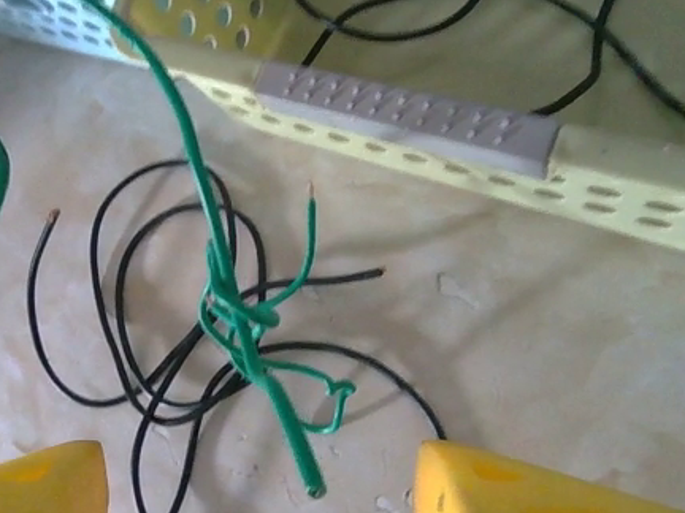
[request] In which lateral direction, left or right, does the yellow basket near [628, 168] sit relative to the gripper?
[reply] Aligning the TCP with the yellow basket near [628, 168] requires a shift to the right.
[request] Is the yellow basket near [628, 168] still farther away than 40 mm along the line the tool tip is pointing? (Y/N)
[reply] Y
